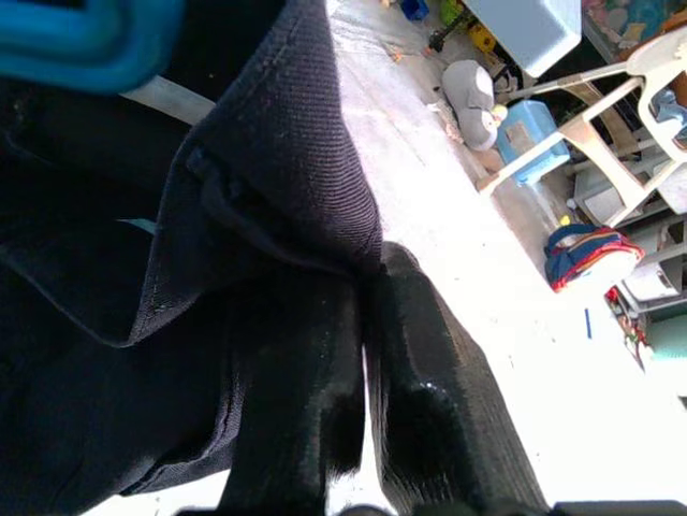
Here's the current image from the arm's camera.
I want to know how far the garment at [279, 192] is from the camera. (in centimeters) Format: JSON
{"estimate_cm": 6.4}

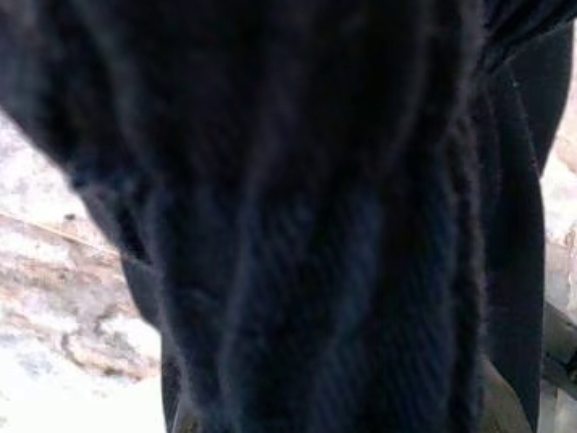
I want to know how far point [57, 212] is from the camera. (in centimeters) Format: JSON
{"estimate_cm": 76.2}

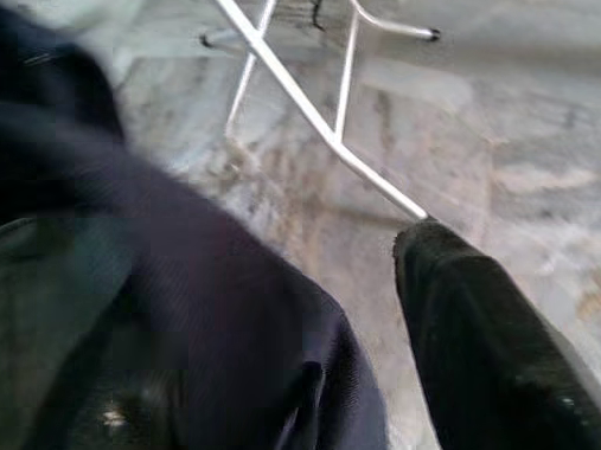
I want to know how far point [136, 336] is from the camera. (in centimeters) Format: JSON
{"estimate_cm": 6.6}

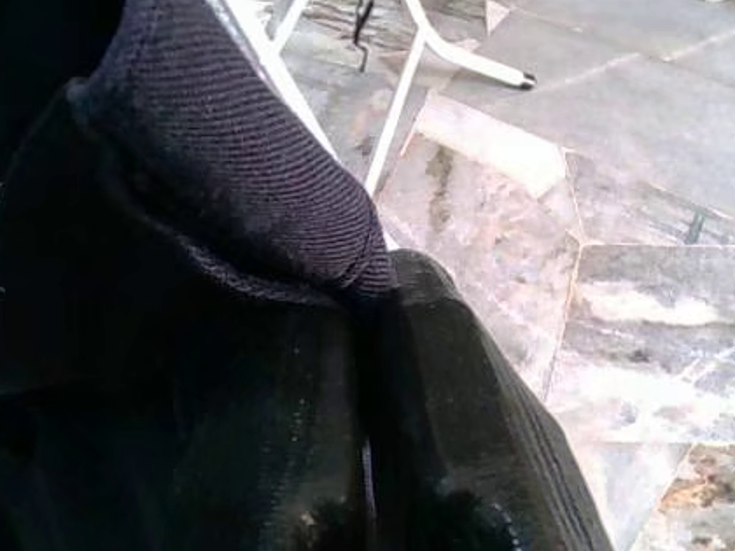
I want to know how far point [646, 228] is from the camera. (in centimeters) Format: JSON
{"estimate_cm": 112.1}

